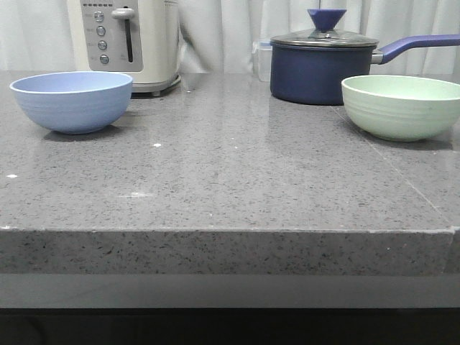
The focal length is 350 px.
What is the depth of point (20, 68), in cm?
83.3
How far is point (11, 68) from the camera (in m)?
0.838
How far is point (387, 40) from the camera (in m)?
0.804
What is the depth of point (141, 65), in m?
0.556
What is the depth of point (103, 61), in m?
0.554
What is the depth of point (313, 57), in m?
0.519
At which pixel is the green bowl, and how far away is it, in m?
(393, 108), 0.355 m
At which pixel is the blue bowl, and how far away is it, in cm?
(70, 103), 37.0 cm
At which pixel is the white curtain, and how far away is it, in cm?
(215, 36), 83.7 cm
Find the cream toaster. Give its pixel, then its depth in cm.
(137, 40), 54.3 cm
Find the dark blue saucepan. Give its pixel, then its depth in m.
(302, 75), 0.533 m
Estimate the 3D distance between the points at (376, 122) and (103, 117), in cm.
29.9
